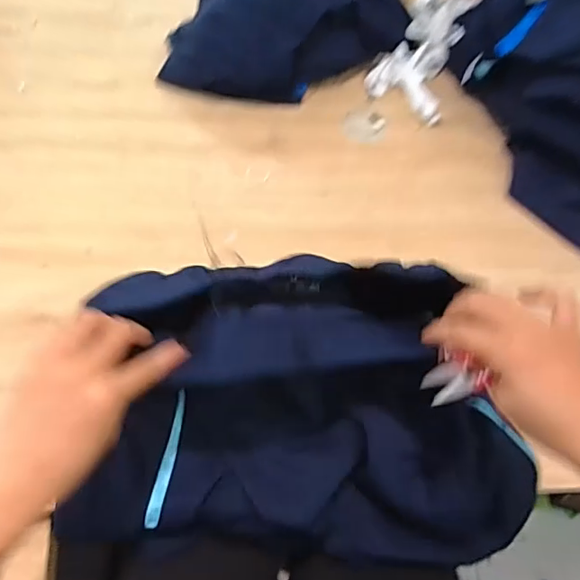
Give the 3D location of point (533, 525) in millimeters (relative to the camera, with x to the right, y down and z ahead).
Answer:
(554, 536, 1153)

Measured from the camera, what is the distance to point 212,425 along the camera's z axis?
482 millimetres

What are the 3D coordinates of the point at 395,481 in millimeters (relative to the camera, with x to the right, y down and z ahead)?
(92, 167, 441)

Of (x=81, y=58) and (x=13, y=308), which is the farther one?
(x=81, y=58)

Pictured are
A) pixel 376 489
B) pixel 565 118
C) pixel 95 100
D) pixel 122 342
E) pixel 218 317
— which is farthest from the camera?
pixel 95 100

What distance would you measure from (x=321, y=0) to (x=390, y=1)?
0.166 metres

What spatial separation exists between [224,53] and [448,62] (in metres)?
0.345

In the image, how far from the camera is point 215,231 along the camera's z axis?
61.6 centimetres

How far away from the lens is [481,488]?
458 mm

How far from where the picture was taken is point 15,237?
1.948 ft

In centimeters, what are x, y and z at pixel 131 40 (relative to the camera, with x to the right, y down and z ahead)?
(-24.7, -38.7, 78.2)

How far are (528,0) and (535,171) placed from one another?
0.215m

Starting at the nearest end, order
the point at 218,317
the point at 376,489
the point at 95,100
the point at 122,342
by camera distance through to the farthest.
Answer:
the point at 122,342 < the point at 218,317 < the point at 376,489 < the point at 95,100

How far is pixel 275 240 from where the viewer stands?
0.621 m

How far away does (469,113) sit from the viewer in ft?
2.434

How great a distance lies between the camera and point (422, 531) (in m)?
0.457

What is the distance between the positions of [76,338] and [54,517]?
0.250 metres

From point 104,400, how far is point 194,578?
0.262m

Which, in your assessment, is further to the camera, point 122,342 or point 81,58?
point 81,58

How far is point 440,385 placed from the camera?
331 mm

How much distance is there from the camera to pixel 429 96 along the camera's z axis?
0.744 metres

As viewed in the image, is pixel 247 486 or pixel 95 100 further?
pixel 95 100

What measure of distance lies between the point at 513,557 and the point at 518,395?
107.9 centimetres
